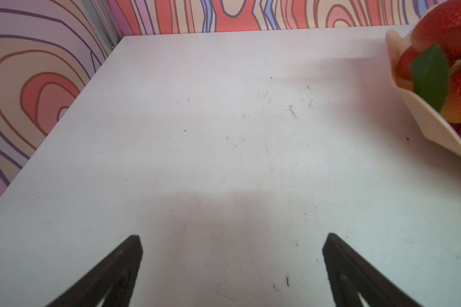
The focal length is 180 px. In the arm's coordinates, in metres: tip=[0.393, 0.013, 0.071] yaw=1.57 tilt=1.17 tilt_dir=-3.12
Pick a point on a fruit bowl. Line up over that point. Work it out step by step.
Fruit bowl: pixel (437, 130)
Where the gripper would land: (231, 268)
Error right in the picture: about 0.160 m
Error up in the picture: about 0.073 m
Picture right, in the arm's axes = (cos(yaw), sin(yaw)) = (cos(1.57), sin(1.57)) = (0.001, 1.000)
Picture up, in the arm's axes = (-sin(yaw), cos(yaw)) = (-1.000, 0.001)
Move = error right * picture right + error up * picture up = 0.160 * (0.001, 1.000) + 0.073 * (-1.000, 0.001) = (-0.073, 0.160) m
New position = tip + move = (0.393, 0.013) + (-0.073, 0.160) = (0.320, 0.173) m
Distance to move = sqrt((-0.073)^2 + 0.160^2) = 0.176 m
Lined up to begin with (within 0.02 m)? 0.176 >= 0.02, so no
